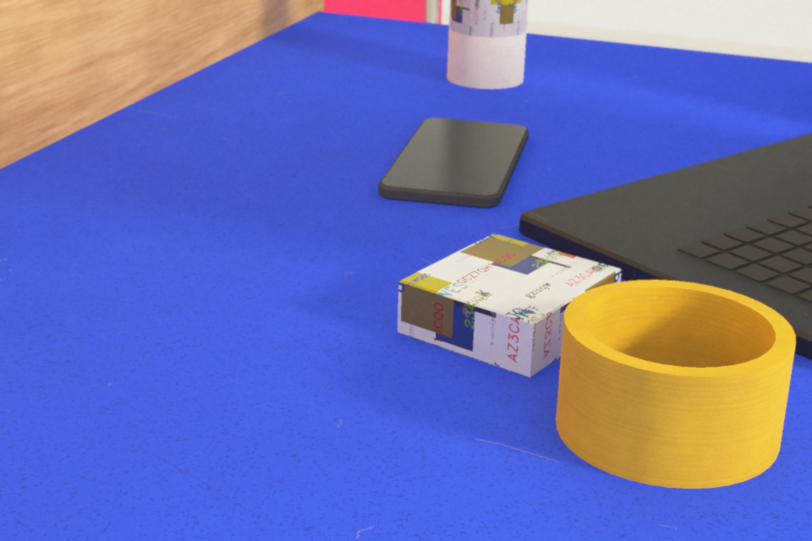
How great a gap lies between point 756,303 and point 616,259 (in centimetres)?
14.8

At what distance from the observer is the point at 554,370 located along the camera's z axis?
61.7 cm

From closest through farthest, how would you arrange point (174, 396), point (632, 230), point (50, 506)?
point (50, 506) < point (174, 396) < point (632, 230)

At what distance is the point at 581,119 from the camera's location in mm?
986

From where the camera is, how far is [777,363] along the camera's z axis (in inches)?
20.52

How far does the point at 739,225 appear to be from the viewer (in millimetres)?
761

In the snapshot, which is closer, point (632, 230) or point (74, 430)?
point (74, 430)

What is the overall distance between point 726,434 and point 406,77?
61.3 centimetres

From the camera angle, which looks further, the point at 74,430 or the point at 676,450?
the point at 74,430

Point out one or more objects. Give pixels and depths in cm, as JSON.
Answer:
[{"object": "phone", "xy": [456, 163], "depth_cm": 86.0}]

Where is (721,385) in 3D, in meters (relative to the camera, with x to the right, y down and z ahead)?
(0.117, 0.043, 0.511)

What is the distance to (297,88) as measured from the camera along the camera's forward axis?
1043 millimetres

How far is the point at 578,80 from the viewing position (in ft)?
3.565

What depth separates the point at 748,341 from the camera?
572 mm

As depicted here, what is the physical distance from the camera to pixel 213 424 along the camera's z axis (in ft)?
1.848

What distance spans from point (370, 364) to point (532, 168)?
30.0cm

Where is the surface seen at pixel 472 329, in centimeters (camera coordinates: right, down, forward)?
(3.0, 2.6, 62.0)
